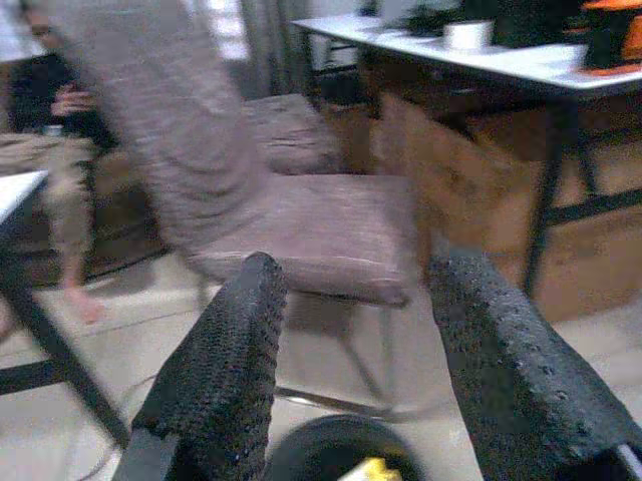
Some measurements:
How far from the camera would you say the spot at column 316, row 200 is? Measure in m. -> Around 0.906 m
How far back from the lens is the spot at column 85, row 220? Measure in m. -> Around 1.201 m
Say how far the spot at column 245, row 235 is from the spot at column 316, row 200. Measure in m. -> Around 0.182 m
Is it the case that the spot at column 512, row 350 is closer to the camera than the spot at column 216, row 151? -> Yes
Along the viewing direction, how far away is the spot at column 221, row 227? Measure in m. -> Around 0.844 m
